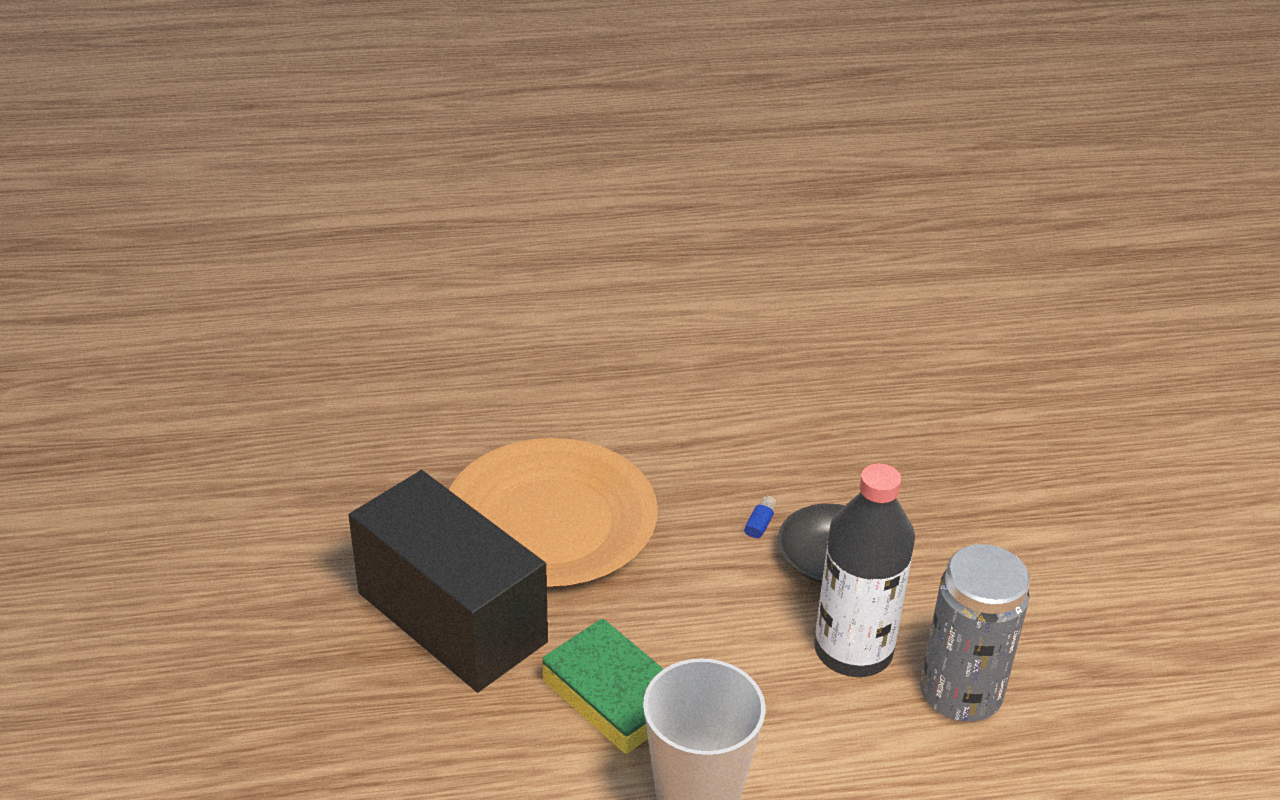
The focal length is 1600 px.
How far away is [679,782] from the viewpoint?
1149 mm

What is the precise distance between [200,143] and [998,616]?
1189mm

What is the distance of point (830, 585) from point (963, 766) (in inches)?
6.82

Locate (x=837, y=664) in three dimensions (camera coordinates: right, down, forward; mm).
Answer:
(162, 217, 1316)

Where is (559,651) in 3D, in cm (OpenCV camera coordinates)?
(-6.5, 20.3, 129.6)

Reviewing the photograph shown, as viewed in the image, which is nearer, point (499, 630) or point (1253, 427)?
point (499, 630)

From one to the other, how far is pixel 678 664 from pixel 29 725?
52.0 centimetres

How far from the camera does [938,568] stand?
1.418 m

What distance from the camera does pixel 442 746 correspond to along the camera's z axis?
1255 millimetres

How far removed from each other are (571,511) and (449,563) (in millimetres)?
205

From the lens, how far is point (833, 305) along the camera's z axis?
5.633 ft

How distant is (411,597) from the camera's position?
4.276ft

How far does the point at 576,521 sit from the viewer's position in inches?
56.98

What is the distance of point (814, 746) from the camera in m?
1.264

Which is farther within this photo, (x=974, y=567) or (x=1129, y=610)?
(x=1129, y=610)

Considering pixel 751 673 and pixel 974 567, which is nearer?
pixel 974 567

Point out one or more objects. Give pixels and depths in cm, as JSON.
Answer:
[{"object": "plug", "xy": [760, 518], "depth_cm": 144.2}, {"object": "bottle", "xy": [865, 577], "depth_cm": 124.5}]

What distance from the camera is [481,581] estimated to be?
1261 millimetres
